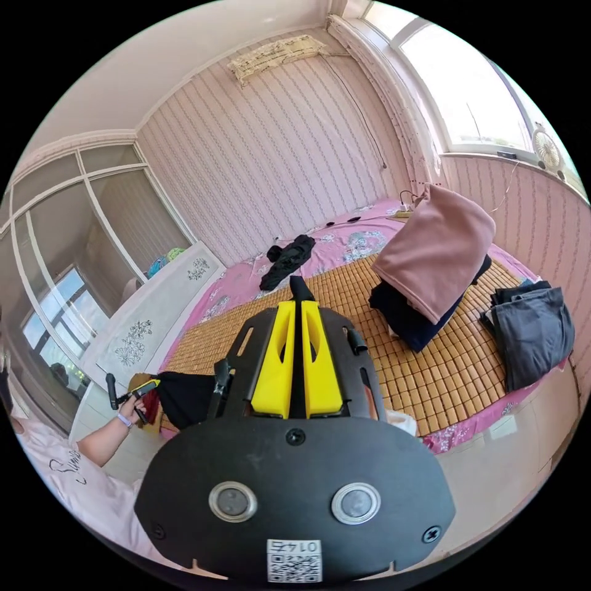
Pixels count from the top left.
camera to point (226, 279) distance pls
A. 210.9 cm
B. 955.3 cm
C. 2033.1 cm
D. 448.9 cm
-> A
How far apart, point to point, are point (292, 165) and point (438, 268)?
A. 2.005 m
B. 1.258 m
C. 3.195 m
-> A
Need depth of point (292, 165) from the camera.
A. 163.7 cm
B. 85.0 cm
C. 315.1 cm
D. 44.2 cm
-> A
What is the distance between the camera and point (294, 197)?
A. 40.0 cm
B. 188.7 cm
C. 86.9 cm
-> B
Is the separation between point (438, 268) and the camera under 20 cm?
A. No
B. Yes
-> A
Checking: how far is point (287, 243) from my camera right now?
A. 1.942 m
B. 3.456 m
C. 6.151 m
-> A
